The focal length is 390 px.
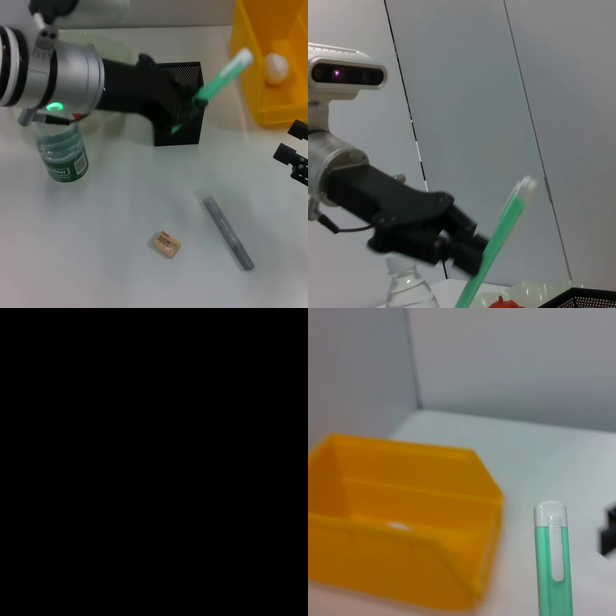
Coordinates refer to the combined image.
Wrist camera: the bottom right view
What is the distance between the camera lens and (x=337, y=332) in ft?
1.76

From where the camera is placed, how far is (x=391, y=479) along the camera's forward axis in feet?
1.61

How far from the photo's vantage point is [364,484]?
504mm

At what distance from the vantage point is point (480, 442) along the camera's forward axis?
0.69m

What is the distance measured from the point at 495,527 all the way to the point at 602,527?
0.503 feet

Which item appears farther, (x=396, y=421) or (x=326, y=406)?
(x=396, y=421)

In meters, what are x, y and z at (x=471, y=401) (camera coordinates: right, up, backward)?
(0.020, 0.122, -0.791)

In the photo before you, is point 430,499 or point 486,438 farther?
point 486,438

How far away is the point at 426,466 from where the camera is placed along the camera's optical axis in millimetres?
466

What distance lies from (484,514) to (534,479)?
5.92 inches

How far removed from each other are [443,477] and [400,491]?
0.213 ft

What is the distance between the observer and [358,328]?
1.901ft

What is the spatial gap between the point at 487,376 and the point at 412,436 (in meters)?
0.19

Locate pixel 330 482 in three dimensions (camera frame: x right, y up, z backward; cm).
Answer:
(-16.2, -2.6, -48.4)

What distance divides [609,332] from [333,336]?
1.472 feet

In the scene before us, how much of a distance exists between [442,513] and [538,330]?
15.37 inches

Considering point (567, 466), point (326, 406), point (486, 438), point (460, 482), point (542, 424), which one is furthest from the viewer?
point (542, 424)

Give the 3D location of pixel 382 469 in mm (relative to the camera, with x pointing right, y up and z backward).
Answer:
(-98, -9, -484)

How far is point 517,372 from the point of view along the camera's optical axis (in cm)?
74.1

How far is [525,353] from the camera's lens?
0.72 meters

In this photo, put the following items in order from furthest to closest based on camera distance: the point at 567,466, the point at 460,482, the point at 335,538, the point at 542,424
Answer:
the point at 542,424, the point at 567,466, the point at 460,482, the point at 335,538

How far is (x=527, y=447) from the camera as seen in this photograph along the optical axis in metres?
0.67

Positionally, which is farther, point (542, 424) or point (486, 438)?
point (542, 424)
